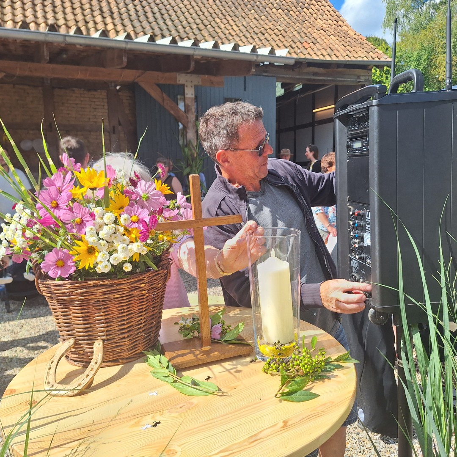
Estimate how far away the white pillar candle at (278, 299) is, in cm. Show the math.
Edges: (272, 255), (279, 341)
True span ≈ 21.6 cm
Span in the image = sqrt((279 - 272)^2 + (341 - 255)^2) = 86 px
Focal length ≈ 410 px
Depth = focal length * true span / span in the image = 410 * 21.6 / 86 = 103.0 cm
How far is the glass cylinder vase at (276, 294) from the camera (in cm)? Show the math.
Edges: (273, 227), (275, 357)
True span ≈ 32.6 cm
Span in the image = sqrt((275 - 273)^2 + (357 - 227)^2) = 130 px
Depth = focal length * true span / span in the image = 410 * 32.6 / 130 = 102.8 cm
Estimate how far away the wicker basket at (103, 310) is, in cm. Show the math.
Edges: (35, 273), (170, 273)
True span ≈ 34.2 cm
Span in the image = 170 - 35 = 135 px
Depth = focal length * true span / span in the image = 410 * 34.2 / 135 = 103.9 cm
